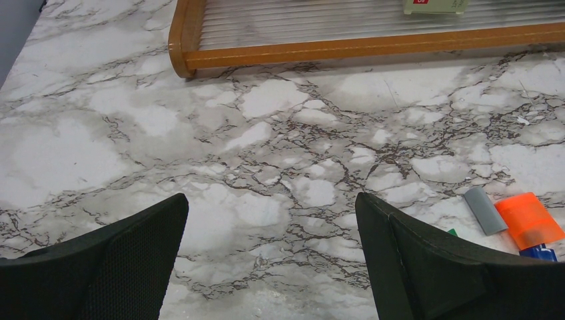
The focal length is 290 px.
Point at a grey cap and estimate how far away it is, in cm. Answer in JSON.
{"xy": [485, 210], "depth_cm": 18.3}
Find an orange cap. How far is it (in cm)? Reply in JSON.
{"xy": [530, 219], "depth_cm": 17.4}
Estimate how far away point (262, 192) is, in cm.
21.0
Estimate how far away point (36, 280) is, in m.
0.057
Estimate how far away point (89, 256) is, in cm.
7.3
